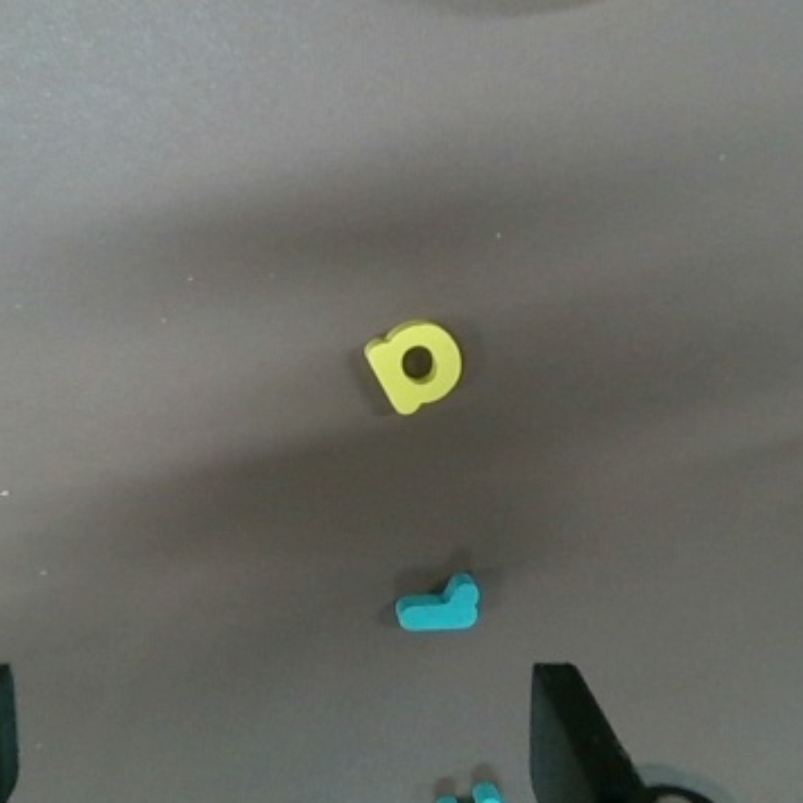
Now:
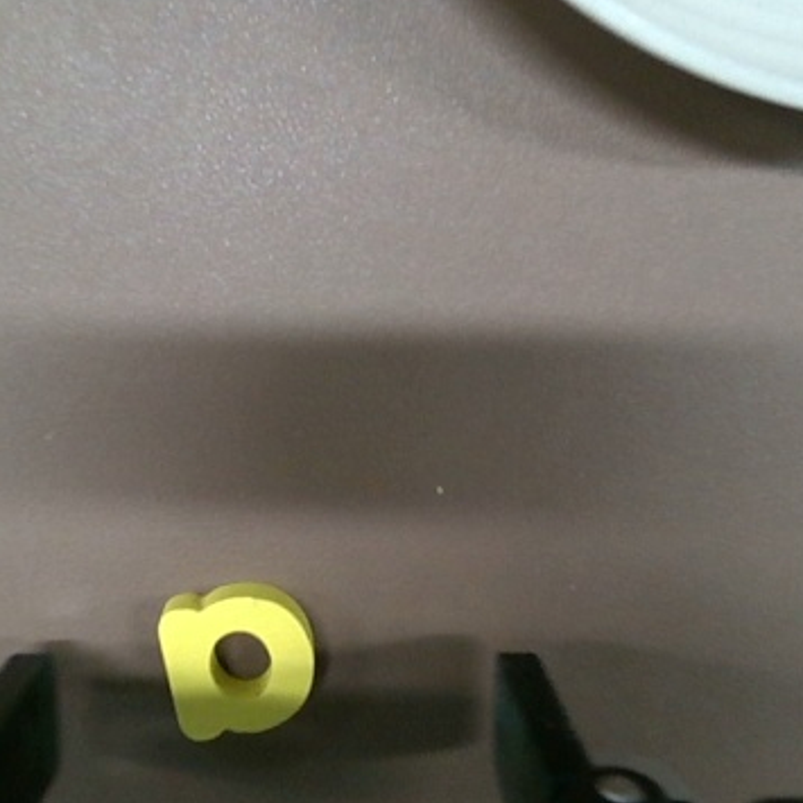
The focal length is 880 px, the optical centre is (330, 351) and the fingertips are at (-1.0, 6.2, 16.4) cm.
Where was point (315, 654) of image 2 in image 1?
[459, 348]
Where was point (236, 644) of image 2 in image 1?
[412, 357]
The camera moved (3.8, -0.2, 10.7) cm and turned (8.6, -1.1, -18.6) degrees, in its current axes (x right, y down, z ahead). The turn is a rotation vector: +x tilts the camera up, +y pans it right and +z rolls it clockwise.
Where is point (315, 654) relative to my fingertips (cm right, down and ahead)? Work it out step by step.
Same point in image 1: (459, 348)
Lens distortion: small
Corrected for the turn = (459, 348) rotated by (-8.6, 1.1, 18.6) degrees = (451, 524)
Shift in x = 451 - 315 = 136 px
Pixels from centre = 451 - 330 = 121 px
Depth = (focal length * move right - pixels from centre * move ahead) / shift = (880 * 3.8 - 121 * 10.7) / 136 = (3344 - 1294.7) / 136 = 2049.3 / 136 = 15.1 cm
Right of the camera = (x - centre x) * depth / focal length = (315 - 330) * 15.1 / 880 = -0.3 cm
Down from the camera = (y - centre y) * depth / focal length = (654 - 351) * 15.1 / 880 = 5.2 cm
From the fingertips = (right, down, depth) - fingertips = (-0.3, 5.2, 15.1) - (-1.0, 6.2, 16.4) = (0.7, -1.0, -1.3) cm
Is that point where the fingertips would close? maybe
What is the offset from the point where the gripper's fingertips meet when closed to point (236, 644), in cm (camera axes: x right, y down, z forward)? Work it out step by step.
Same point in image 1: (412, 357)
Lens distortion: small
Corrected for the turn = (412, 357) rotated by (-8.6, 1.1, 18.6) degrees = (402, 517)
Shift in x = 402 - 236 = 166 px
Pixels from centre = 402 - 330 = 72 px
Depth = (focal length * move right - pixels from centre * move ahead) / shift = (880 * 3.8 - 72 * 10.7) / 166 = (3344 - 770.4) / 166 = 2573.6 / 166 = 15.5 cm
Right of the camera = (x - centre x) * depth / focal length = (236 - 330) * 15.5 / 880 = -1.7 cm
Down from the camera = (y - centre y) * depth / focal length = (644 - 351) * 15.5 / 880 = 5.2 cm
From the fingertips = (right, down, depth) - fingertips = (-1.7, 5.2, 15.5) - (-1.0, 6.2, 16.4) = (-0.7, -1.0, -0.9) cm
Is that point where the fingertips would close? maybe
